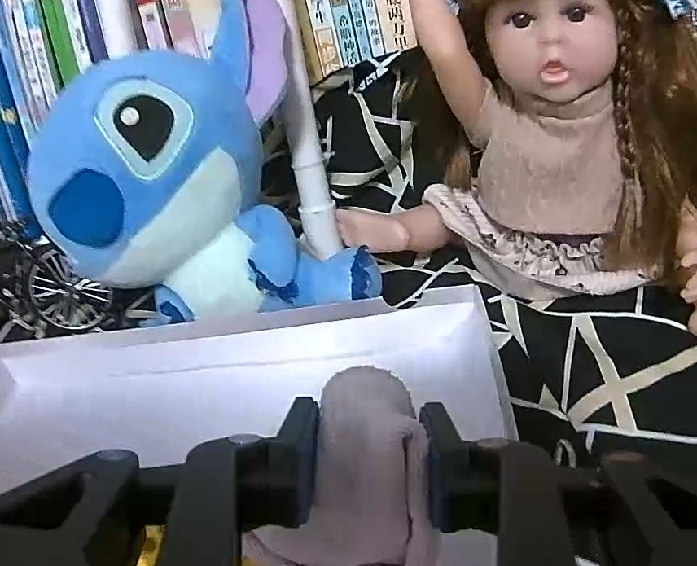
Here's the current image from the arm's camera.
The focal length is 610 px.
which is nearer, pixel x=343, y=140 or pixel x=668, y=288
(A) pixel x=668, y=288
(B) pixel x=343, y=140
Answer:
(A) pixel x=668, y=288
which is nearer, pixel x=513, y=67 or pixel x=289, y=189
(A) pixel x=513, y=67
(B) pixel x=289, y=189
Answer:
(A) pixel x=513, y=67
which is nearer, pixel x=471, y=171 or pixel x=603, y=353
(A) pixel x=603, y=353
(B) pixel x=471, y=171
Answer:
(A) pixel x=603, y=353
